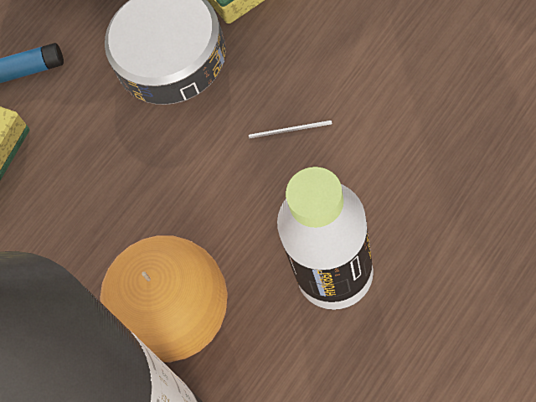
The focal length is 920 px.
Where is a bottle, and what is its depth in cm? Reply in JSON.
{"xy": [326, 239], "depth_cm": 50.4}
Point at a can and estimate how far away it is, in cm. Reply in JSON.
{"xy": [165, 48], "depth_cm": 65.5}
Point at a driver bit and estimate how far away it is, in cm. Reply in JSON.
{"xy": [290, 129], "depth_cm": 65.0}
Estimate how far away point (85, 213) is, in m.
0.651
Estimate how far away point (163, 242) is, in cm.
56.1
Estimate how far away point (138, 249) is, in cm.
55.8
